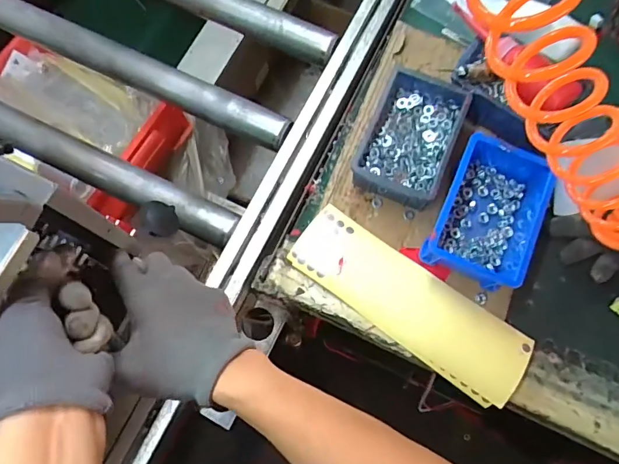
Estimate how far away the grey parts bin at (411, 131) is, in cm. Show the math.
Endpoints: (433, 79), (388, 199)
Real size ~ 14.5 cm
Size in pixels = sqrt((433 - 388)**2 + (199 - 79)**2) = 128 px
Focal length ~ 440 px
Depth = focal length * real size / size in pixels = 440 * 14.5 / 128 = 49.8 cm
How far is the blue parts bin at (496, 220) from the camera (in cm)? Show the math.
Endpoints: (521, 149), (467, 276)
Real size ~ 14.8 cm
Size in pixels = sqrt((521 - 467)**2 + (276 - 149)**2) = 138 px
Depth = focal length * real size / size in pixels = 440 * 14.8 / 138 = 47.2 cm
